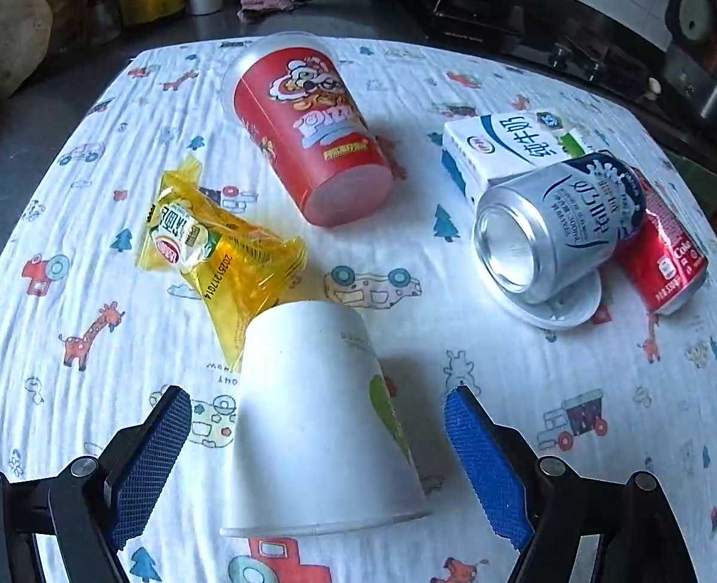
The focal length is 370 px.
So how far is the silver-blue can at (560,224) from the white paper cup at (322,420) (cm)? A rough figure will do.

roughly 14 centimeters

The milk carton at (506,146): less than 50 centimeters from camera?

yep

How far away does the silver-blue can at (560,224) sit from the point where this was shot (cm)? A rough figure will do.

roughly 15 centimeters

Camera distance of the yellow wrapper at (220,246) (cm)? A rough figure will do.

roughly 14 centimeters

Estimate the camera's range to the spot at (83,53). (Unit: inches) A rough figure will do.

roughly 15 inches

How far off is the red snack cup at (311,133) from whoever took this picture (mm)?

roughly 182 millimeters

